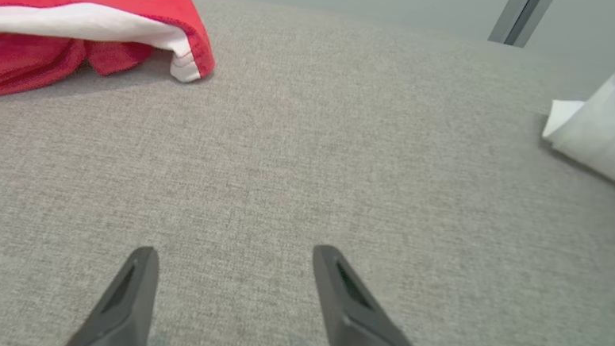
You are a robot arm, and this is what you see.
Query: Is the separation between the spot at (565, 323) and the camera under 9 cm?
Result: No
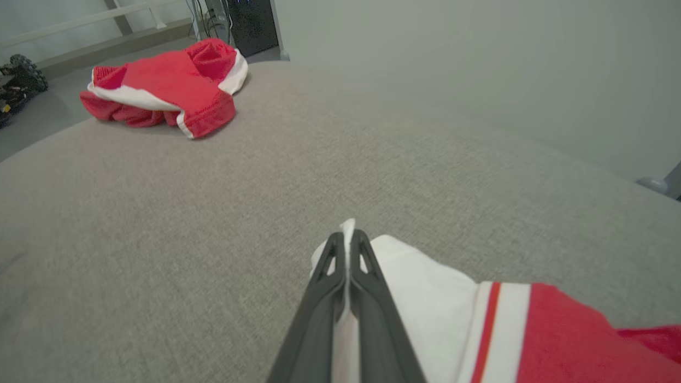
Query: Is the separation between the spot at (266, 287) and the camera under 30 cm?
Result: Yes
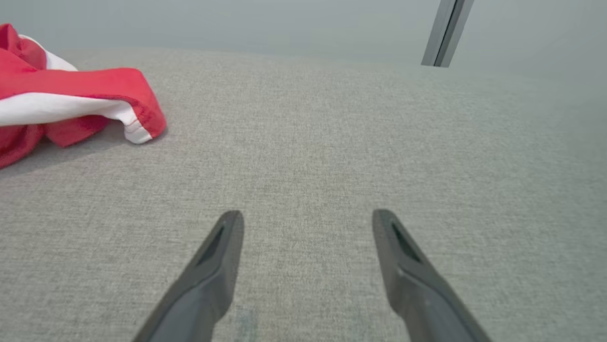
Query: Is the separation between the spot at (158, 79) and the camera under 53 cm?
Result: Yes
